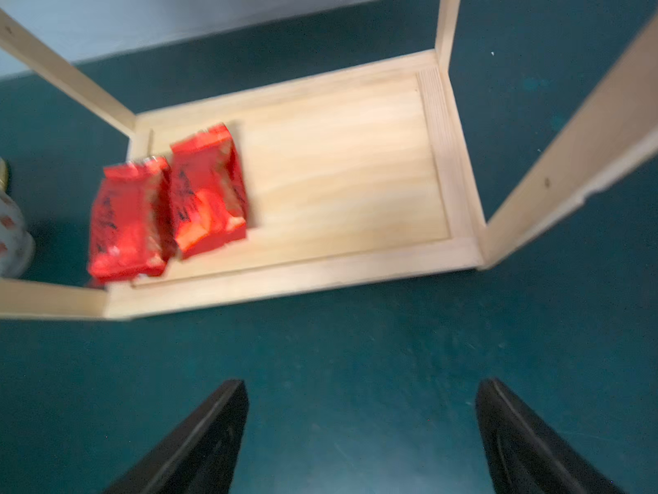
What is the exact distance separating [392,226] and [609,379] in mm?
173

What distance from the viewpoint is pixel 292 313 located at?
0.771ft

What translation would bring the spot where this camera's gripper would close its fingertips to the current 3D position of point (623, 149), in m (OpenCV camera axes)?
(0.076, -0.075, -0.024)

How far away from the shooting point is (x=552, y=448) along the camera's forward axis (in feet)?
0.191

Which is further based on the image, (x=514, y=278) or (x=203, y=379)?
(x=203, y=379)

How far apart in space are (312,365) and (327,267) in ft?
0.237

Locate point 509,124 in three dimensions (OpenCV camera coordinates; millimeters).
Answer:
(162, -102, 232)

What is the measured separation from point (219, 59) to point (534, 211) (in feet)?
1.222

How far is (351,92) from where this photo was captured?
257mm

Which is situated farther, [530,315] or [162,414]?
[162,414]

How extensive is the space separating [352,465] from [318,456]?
0.081 ft

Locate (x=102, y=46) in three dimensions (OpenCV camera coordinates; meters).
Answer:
(-0.280, -0.232, 0.366)

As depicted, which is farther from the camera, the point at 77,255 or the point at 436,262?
the point at 77,255

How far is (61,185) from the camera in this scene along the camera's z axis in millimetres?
339

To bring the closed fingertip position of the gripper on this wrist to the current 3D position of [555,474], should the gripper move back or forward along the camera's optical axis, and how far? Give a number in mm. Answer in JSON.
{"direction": "back", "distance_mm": 42}

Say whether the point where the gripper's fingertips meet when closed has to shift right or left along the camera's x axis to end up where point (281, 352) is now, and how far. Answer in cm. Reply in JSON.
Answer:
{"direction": "left", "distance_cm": 4.7}

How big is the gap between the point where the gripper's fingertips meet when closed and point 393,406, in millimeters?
123

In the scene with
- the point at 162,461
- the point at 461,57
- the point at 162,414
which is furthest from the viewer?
the point at 461,57

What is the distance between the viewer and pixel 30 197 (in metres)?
0.345

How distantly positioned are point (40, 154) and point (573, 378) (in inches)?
22.56

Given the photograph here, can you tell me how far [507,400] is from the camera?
0.076 m

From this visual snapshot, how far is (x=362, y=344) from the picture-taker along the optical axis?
21.4 centimetres

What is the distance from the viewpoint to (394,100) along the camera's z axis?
242 mm

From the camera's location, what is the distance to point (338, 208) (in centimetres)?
22.8

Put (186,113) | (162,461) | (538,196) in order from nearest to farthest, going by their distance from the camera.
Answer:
(162,461) → (538,196) → (186,113)

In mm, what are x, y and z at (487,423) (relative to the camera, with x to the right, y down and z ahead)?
(50, 52, 83)

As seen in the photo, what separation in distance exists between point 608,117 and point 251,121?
0.877ft
